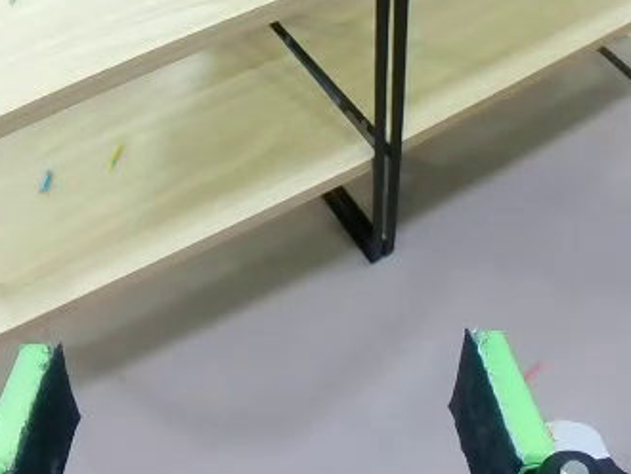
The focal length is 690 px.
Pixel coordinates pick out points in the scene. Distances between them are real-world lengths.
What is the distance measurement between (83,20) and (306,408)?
372 millimetres

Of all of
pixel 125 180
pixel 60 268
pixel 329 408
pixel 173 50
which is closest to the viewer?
pixel 173 50

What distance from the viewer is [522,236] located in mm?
669

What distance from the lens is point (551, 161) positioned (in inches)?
28.14

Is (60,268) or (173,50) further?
(60,268)

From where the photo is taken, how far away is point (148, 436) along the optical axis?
577 millimetres

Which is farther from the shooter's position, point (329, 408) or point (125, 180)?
point (329, 408)

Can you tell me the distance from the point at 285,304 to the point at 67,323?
0.211 metres

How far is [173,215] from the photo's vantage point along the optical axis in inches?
20.12

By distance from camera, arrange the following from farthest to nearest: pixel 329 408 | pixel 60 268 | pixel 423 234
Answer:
1. pixel 423 234
2. pixel 329 408
3. pixel 60 268

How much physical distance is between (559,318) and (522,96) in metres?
0.276

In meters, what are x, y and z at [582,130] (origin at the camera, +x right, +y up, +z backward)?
(0.301, 0.113, -0.734)

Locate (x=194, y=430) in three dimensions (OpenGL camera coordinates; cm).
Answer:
(-10.2, -17.0, -58.0)

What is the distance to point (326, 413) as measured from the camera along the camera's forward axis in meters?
0.585

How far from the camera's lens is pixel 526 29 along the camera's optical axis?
59.7 centimetres

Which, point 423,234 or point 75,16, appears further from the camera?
point 423,234

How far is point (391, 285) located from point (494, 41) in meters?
0.243

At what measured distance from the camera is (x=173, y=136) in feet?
1.820

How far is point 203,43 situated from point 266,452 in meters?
0.354

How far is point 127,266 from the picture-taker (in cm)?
48.8

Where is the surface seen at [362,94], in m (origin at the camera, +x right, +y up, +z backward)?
(0.040, 0.117, -0.567)

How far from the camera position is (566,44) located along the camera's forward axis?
22.97 inches

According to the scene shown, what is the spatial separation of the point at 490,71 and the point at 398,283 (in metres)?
0.212
